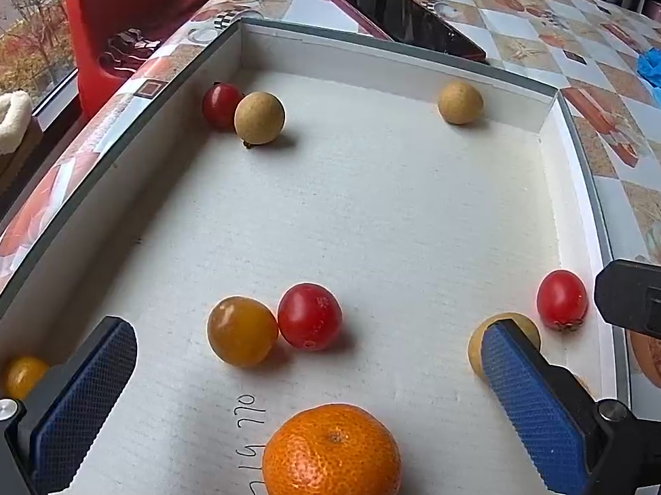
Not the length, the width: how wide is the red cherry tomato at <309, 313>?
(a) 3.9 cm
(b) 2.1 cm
b

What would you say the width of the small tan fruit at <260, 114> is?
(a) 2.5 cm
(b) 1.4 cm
a

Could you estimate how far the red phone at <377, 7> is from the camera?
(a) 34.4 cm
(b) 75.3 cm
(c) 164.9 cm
a

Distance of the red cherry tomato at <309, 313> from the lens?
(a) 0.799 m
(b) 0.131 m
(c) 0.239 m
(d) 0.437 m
b

